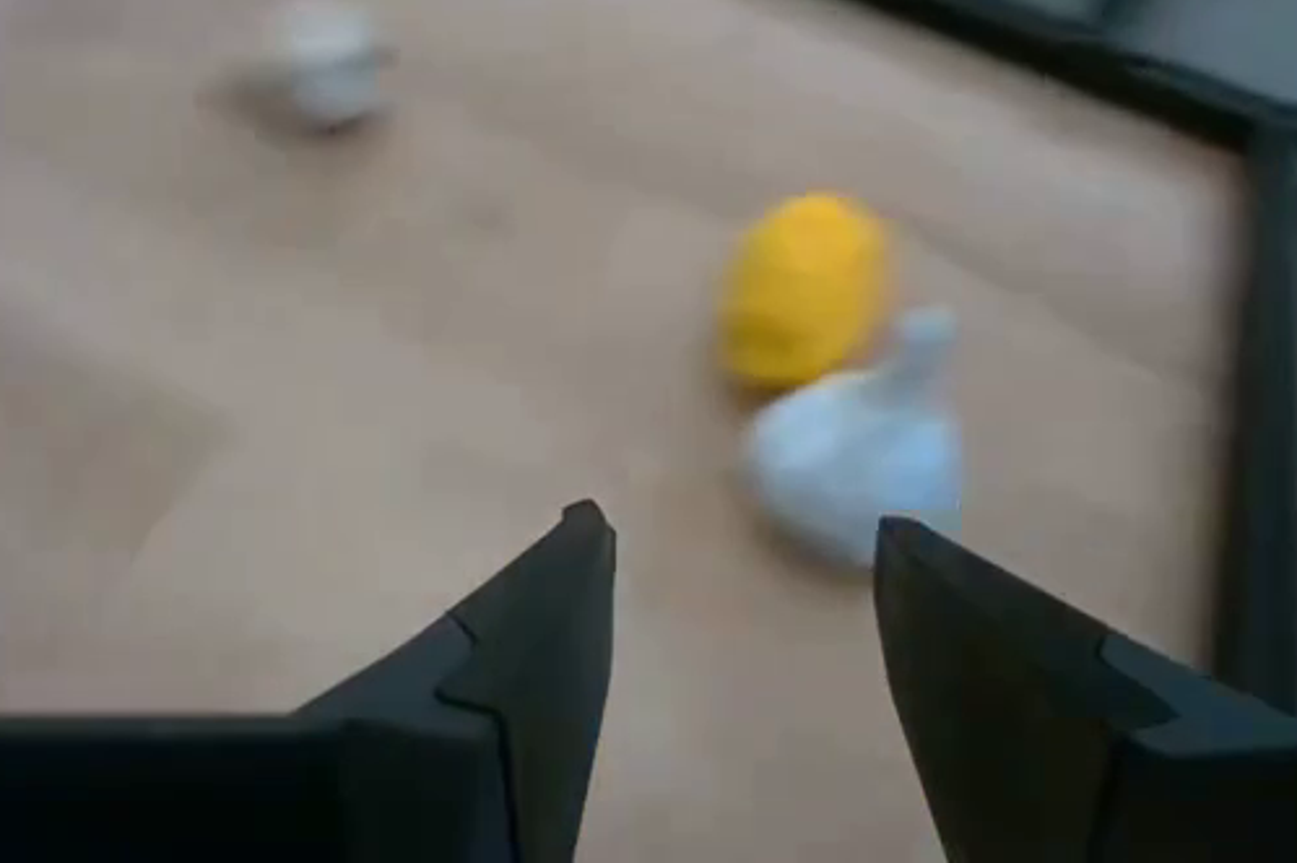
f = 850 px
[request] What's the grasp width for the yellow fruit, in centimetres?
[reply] 5.1 cm
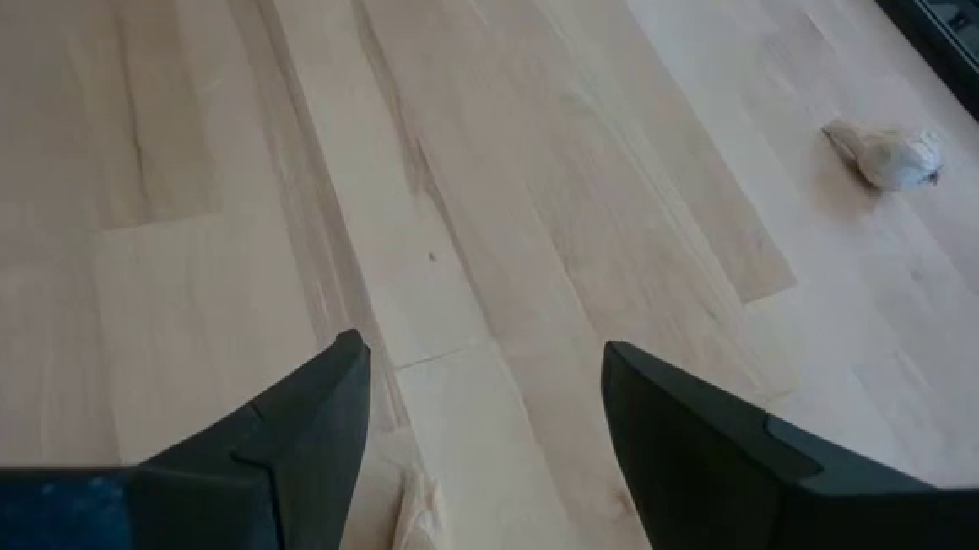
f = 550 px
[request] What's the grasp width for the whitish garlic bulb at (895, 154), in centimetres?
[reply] 3.6 cm
